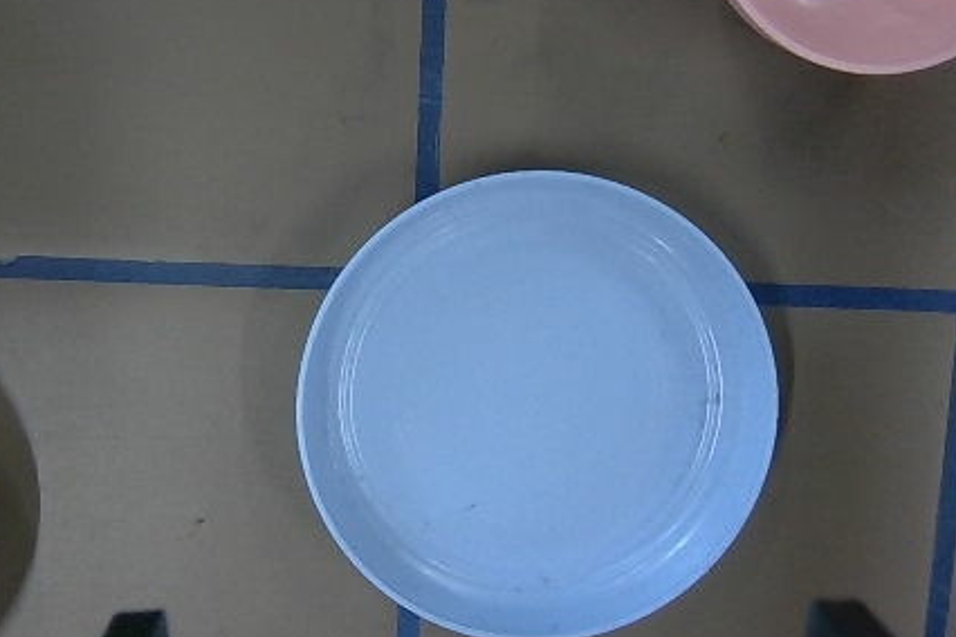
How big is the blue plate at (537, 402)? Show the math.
Real size ≈ 20.3 cm
Opposite edges: (366, 577), (706, 238)
Size in the image = √((706 − 366)² + (577 − 238)²) = 480 px
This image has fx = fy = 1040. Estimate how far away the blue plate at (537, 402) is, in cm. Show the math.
Distance = focal length × real size ÷ size in the image = 1040 × 20.3 ÷ 480 = 44.0 cm
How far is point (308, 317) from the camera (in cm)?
45.4
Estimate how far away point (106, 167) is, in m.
0.446
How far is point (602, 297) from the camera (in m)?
0.451
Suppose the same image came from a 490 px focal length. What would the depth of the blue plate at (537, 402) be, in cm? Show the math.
Distance = focal length × real size ÷ size in the image = 490 × 20.3 ÷ 480 = 20.7 cm
